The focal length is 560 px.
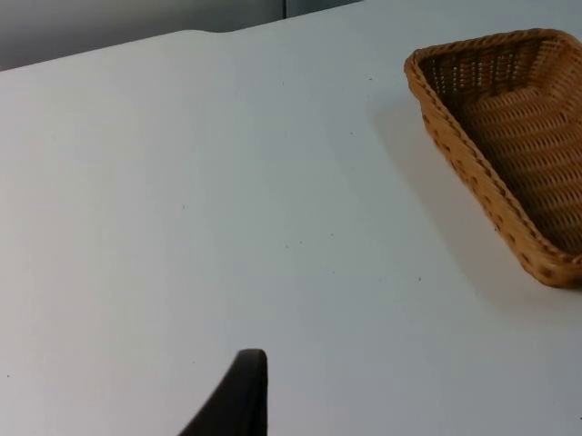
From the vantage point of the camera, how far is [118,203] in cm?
54.1

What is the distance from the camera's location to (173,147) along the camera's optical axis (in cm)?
59.3

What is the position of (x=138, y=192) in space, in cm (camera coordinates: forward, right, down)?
(55.1, -15.3, -3.5)

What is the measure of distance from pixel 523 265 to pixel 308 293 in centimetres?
18.3

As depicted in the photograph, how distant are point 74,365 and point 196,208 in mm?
179

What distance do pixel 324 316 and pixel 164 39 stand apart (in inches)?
18.37

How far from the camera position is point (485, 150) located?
1.849 feet

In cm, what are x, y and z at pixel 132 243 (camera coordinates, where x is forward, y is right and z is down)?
(50.8, -14.7, 1.4)

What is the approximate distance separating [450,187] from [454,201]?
1.8cm

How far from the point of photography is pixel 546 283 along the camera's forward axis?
458 millimetres

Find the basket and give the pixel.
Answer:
(473, 167)

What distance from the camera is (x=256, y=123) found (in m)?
0.618

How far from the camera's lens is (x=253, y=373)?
3.98 inches

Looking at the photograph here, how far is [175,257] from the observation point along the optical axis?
496 millimetres

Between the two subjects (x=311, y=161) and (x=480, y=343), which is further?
(x=311, y=161)

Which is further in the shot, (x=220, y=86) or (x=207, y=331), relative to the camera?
(x=220, y=86)

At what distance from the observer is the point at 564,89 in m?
0.595

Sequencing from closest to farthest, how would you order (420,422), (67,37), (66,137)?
(420,422) < (66,137) < (67,37)
